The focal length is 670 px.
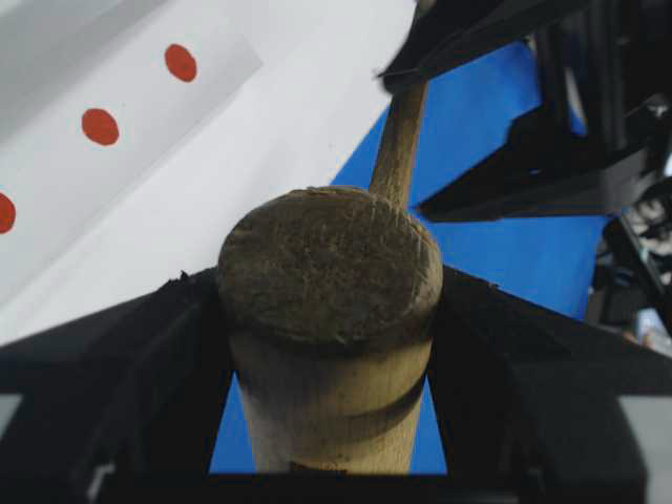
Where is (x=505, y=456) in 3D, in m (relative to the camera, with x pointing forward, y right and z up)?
(0.095, 0.026, -0.029)

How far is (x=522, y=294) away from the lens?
577 millimetres

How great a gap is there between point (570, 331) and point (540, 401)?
22 mm

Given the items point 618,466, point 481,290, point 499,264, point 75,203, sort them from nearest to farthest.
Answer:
point 618,466 → point 481,290 → point 75,203 → point 499,264

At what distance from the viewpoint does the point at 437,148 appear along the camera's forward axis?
1.756 ft

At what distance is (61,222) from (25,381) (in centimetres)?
21.6

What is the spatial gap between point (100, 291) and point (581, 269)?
51.0cm

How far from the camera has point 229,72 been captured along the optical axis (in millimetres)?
379

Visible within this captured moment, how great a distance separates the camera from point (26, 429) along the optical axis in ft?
0.295

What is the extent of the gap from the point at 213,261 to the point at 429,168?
22.9 cm

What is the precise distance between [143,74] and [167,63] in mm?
18

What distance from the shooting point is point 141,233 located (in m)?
0.329

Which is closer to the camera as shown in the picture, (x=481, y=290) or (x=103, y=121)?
(x=481, y=290)

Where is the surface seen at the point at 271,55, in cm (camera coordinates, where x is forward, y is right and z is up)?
(42.3, -3.4, 12.3)

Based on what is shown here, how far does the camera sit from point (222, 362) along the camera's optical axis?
0.454 feet

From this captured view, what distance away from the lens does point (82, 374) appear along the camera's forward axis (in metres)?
0.092

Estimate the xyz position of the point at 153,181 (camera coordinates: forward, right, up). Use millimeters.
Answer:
(341, -87, 35)

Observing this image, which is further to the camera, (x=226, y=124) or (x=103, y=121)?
(x=226, y=124)

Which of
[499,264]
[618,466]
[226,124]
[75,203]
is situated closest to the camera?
[618,466]

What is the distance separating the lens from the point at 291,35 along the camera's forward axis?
1.446 feet

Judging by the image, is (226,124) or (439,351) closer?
(439,351)

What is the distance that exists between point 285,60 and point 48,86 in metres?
0.170

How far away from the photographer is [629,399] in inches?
3.44
